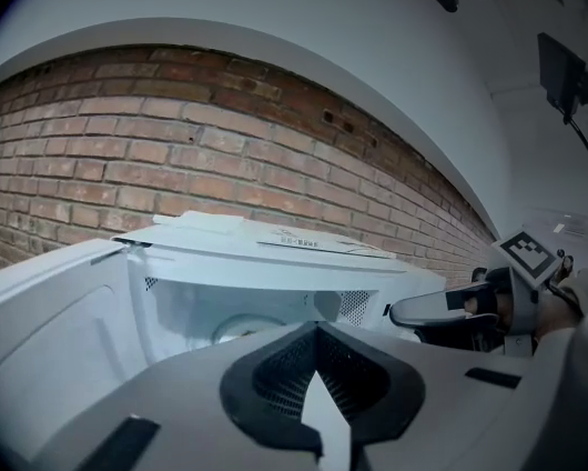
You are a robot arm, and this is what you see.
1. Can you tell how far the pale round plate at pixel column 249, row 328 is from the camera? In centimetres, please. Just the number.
33.7
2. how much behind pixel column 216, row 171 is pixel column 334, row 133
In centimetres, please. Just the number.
7.4
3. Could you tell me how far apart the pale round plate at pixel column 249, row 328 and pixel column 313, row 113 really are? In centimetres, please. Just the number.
59.2
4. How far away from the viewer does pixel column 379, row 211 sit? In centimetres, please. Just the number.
56.9
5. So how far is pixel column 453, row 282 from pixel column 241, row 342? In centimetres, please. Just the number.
159.2
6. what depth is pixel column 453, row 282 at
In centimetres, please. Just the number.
96.0
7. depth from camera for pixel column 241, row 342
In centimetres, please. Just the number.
7.7
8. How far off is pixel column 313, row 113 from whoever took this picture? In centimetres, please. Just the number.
43.4
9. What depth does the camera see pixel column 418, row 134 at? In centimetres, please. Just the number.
43.6
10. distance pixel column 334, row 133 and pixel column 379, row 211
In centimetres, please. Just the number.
31.9
